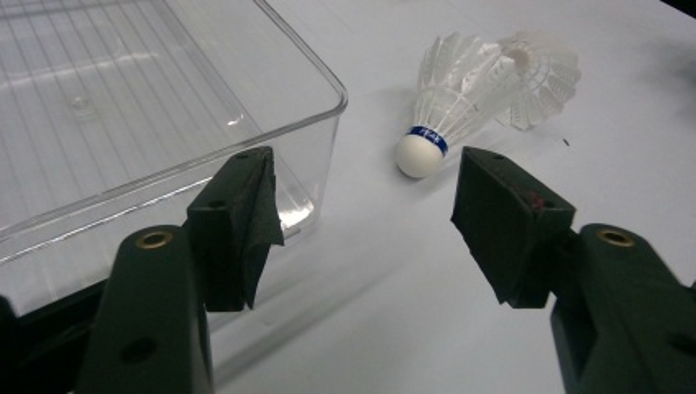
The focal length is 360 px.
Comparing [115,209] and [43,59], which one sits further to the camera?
[43,59]

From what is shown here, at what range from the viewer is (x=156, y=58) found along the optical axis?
23.0cm

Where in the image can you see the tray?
[329, 81]

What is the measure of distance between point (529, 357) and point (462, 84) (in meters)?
0.140

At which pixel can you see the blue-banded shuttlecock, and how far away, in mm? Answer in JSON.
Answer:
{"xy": [447, 107], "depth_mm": 195}

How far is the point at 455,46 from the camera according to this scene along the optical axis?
0.198m

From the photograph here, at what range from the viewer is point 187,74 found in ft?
0.739

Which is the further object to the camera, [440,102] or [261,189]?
[440,102]

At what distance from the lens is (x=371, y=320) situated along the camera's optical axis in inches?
6.22

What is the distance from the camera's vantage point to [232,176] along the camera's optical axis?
8.8 centimetres

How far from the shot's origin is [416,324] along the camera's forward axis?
160 millimetres

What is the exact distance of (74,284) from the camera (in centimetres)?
14.4

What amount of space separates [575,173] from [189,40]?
0.908 feet

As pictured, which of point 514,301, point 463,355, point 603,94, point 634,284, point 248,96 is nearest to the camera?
point 634,284

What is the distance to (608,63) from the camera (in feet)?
1.063

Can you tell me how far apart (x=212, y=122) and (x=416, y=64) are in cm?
15.9

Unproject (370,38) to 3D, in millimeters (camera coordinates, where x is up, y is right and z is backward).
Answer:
(126, 19, -283)

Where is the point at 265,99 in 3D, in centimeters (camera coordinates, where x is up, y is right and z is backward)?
(6.2, -5.2, -22.5)

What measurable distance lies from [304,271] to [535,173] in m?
0.162
